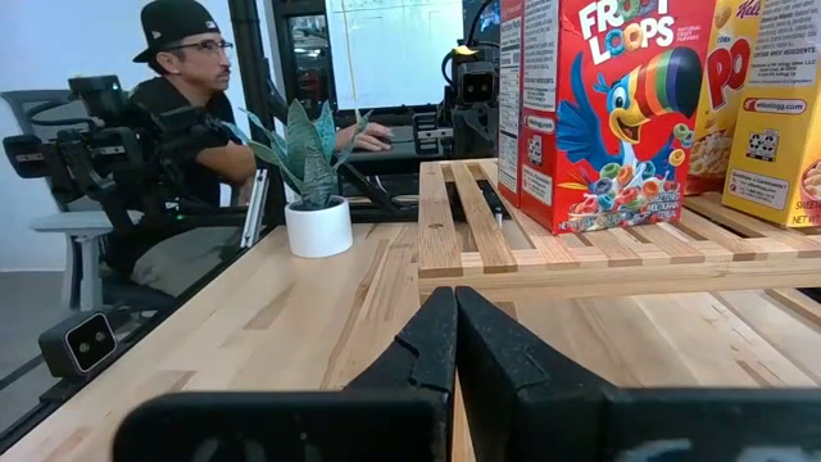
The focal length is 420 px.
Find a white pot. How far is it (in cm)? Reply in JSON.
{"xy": [321, 232], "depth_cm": 62.4}
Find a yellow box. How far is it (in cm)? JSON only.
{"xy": [702, 177], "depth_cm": 25.0}
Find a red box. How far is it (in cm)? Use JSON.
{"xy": [611, 59], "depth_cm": 18.3}
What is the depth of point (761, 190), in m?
0.207
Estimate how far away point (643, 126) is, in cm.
19.5
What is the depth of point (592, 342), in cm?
40.1
